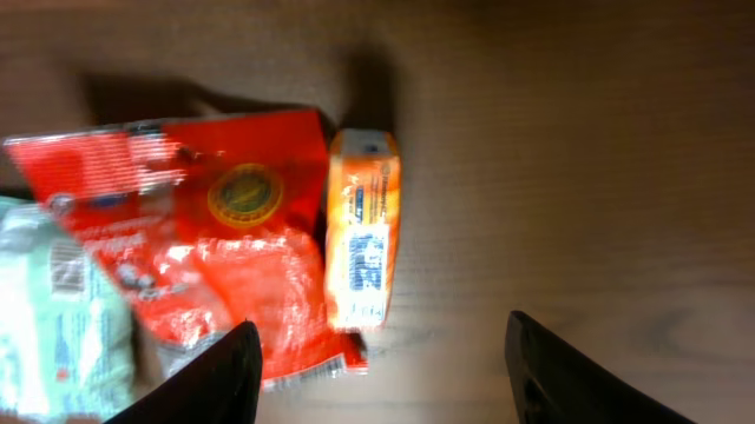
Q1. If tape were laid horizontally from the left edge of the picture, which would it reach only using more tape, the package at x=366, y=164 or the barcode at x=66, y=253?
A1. The package

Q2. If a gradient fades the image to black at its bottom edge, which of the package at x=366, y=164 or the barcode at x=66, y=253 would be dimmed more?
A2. The barcode

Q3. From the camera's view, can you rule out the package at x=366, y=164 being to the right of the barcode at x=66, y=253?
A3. No

